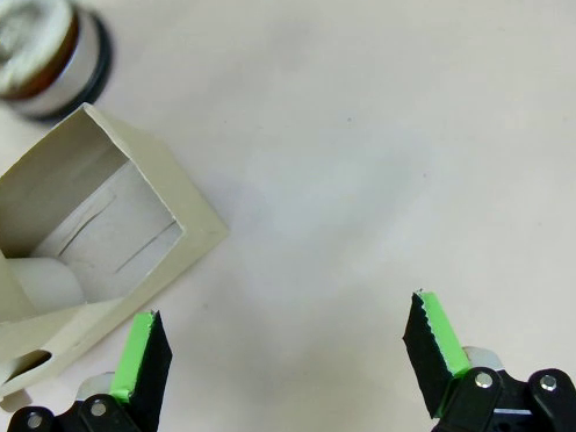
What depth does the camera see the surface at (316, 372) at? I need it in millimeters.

253 mm

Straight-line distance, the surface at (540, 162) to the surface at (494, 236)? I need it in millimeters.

62 mm

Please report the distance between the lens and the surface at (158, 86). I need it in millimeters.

278 mm

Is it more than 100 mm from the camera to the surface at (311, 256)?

yes

